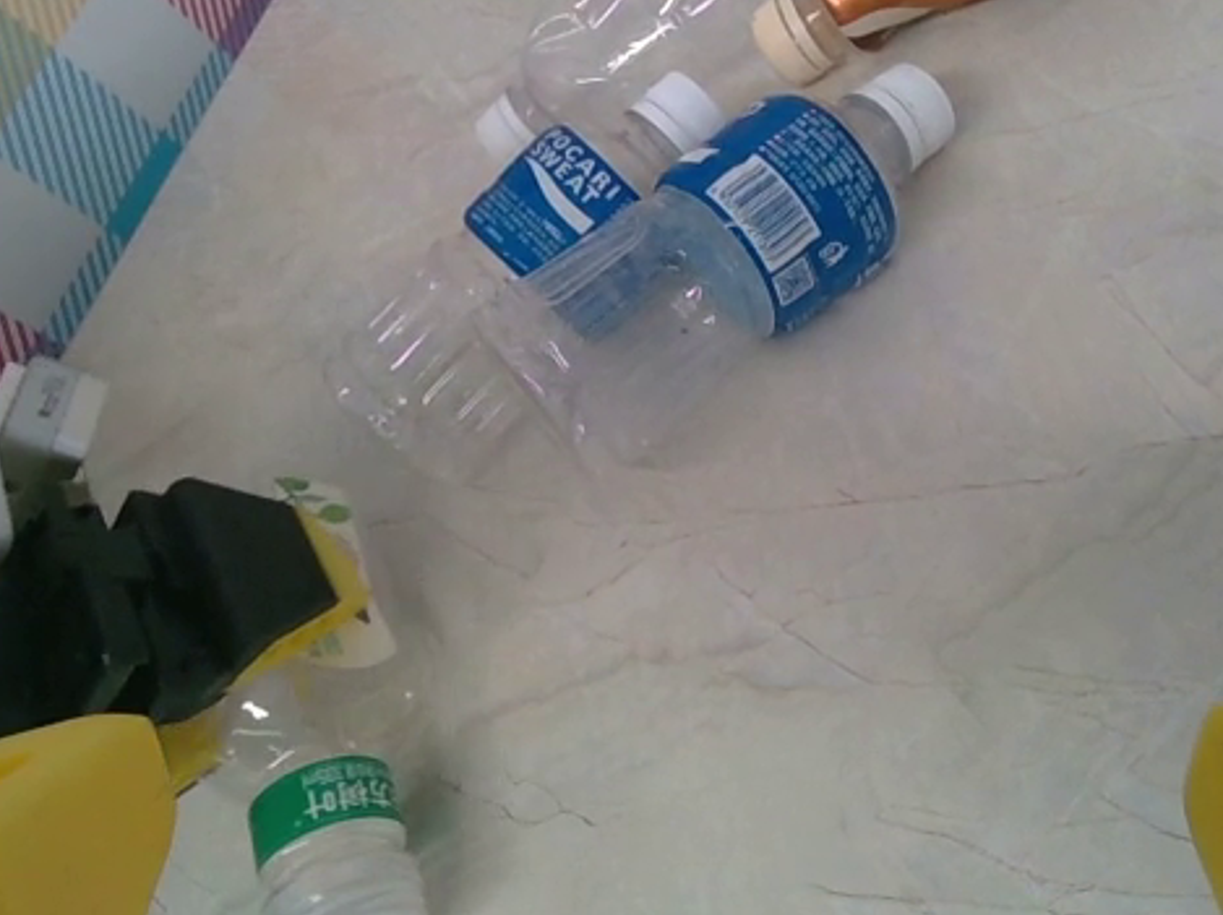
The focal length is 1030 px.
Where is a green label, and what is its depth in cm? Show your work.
Pixel: (348, 788)
Edges: (252, 826), (393, 781)
Size in pixels = √((393 − 252)² + (826 − 781)²) = 148 px
Physical size ≈ 3.8 cm
Distance = focal length × physical size / size in pixels = 1030 × 3.8 / 148 = 26.4 cm
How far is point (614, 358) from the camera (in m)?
0.309
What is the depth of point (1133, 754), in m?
0.220
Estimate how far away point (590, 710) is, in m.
0.298
